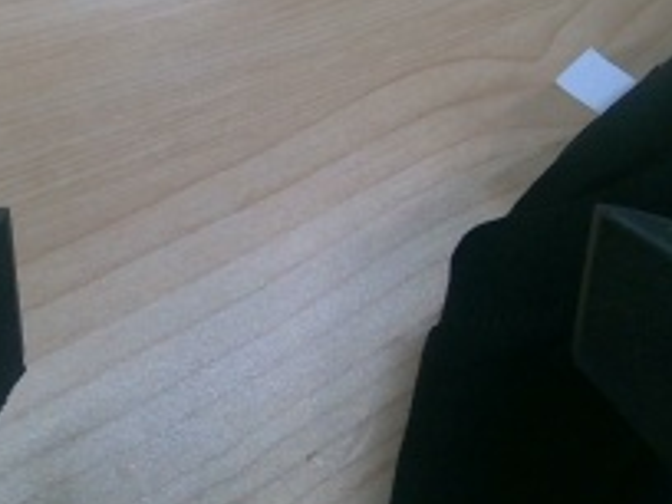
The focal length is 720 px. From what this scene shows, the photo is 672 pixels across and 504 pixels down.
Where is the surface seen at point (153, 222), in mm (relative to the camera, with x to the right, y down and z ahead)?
(-43, -7, 163)

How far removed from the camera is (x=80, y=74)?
17.7cm

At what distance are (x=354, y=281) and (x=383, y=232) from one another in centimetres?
1.6

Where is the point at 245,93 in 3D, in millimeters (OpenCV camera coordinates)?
(-24, -42, 187)

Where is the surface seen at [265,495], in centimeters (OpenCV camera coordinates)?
(-1.4, 4.7, 14.2)

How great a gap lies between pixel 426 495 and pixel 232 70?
0.12m

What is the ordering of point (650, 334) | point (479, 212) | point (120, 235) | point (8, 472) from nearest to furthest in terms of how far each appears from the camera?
1. point (650, 334)
2. point (8, 472)
3. point (120, 235)
4. point (479, 212)

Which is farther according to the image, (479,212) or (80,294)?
(479,212)

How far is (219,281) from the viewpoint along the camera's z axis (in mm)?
160

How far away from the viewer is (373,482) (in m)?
0.15

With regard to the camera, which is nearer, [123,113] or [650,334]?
[650,334]

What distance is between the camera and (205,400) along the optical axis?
0.15 metres

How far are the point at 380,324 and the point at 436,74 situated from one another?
82mm

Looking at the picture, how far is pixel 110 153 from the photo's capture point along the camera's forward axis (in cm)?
16.8

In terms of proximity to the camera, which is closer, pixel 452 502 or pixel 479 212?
pixel 452 502

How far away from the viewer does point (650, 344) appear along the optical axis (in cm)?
9.1

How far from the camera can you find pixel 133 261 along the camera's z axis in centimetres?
15.7

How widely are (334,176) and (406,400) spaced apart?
0.189 feet

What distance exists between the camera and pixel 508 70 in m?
0.22

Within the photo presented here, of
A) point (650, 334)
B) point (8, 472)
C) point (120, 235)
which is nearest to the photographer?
point (650, 334)

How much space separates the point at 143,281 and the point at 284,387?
0.04 metres

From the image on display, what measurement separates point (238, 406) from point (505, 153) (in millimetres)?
102

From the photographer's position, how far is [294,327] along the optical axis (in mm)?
160
